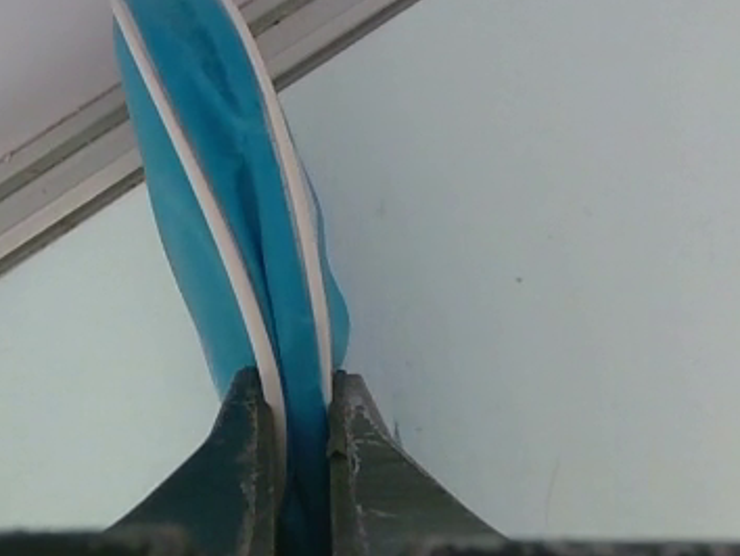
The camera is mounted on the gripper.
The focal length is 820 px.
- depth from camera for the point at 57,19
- about 323 millimeters
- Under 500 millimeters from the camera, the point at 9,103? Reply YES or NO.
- YES
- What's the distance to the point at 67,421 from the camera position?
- about 378 millimeters
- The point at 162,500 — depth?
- about 88 millimeters
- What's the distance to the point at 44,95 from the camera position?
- about 379 millimeters
